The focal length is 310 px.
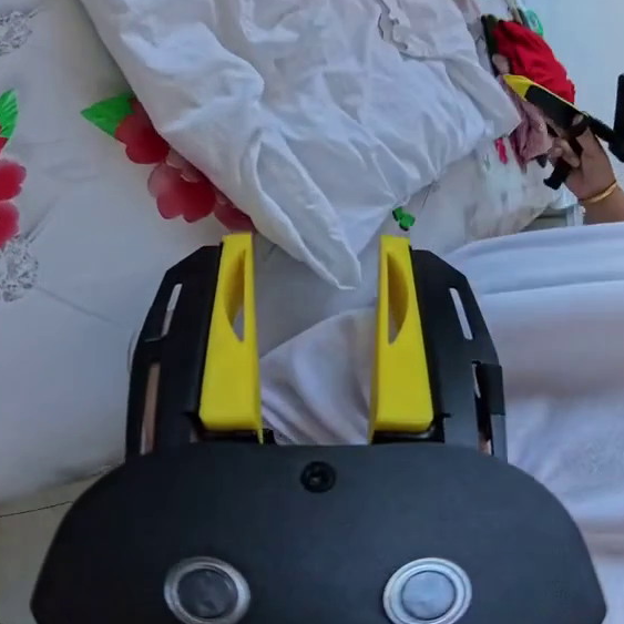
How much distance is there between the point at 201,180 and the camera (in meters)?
0.20

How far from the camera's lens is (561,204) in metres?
1.29

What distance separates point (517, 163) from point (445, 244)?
53.5cm

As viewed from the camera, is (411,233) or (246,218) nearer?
(246,218)

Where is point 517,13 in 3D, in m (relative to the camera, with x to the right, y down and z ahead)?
(1.141, -1.540, 0.923)

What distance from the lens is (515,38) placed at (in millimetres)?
502

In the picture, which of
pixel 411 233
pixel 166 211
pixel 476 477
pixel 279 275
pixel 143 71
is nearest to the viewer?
pixel 476 477

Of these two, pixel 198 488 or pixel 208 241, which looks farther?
pixel 208 241

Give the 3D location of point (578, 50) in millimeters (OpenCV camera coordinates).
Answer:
(1591, -1411, 948)

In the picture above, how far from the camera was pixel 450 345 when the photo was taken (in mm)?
81

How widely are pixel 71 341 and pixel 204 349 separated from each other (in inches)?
5.44

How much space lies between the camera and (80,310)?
159 millimetres

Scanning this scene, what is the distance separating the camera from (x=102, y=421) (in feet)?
0.57

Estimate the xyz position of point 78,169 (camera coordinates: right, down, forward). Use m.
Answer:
(-0.146, -0.078, 0.146)

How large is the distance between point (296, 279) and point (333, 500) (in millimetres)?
213

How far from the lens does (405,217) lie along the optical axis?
0.33 m

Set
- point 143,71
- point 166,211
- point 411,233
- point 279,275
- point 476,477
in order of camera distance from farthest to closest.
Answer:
point 411,233 → point 279,275 → point 166,211 → point 143,71 → point 476,477

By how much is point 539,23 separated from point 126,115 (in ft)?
7.43

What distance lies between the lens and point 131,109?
6.23 inches

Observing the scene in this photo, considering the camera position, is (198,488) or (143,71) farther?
(143,71)

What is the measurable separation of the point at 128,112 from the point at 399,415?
226 millimetres

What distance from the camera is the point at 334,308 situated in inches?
11.08
